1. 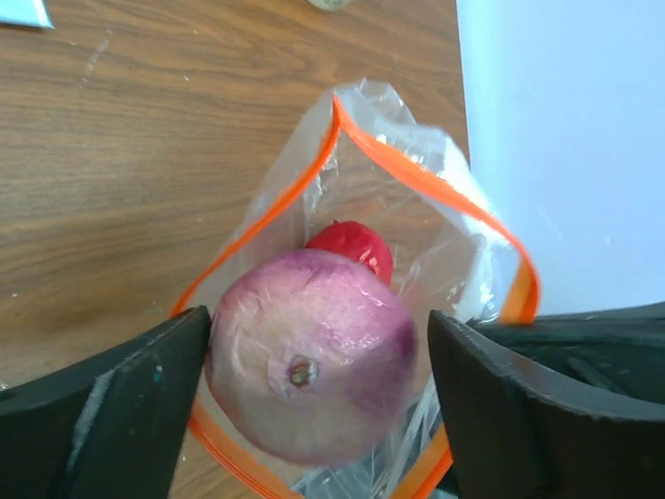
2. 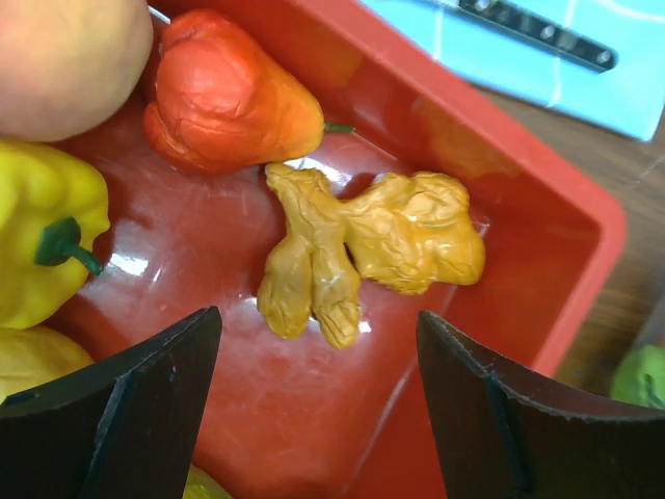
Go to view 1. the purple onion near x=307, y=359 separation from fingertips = 1.0 in
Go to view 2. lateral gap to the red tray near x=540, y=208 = 4.2 in to the right
